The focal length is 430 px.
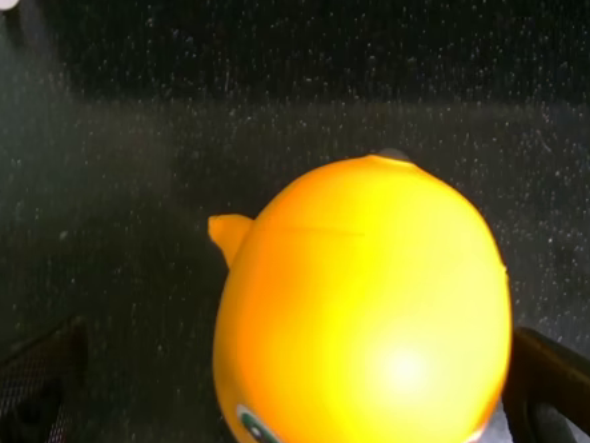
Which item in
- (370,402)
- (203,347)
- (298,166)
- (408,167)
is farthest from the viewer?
(298,166)

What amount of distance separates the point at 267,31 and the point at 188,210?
0.117 metres

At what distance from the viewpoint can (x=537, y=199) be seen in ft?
0.707

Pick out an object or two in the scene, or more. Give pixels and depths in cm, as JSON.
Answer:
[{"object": "orange duck", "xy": [366, 314], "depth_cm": 7.0}]

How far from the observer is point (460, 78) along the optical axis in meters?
0.237

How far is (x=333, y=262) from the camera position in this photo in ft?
0.242

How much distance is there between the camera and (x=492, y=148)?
22.4 centimetres

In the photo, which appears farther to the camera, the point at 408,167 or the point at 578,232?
the point at 578,232

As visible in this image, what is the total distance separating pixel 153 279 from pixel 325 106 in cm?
12.9

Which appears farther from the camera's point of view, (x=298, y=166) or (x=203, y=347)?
(x=298, y=166)

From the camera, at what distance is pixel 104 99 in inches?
9.67

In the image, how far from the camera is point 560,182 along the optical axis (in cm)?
21.7

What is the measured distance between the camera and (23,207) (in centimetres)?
22.8

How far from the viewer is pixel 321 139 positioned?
231mm

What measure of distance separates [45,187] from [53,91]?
0.205 ft

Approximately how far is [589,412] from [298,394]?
4.8 centimetres

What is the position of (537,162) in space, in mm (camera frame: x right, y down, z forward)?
(121, -30, 221)

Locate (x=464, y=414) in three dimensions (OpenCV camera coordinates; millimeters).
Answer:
(28, 32, 74)
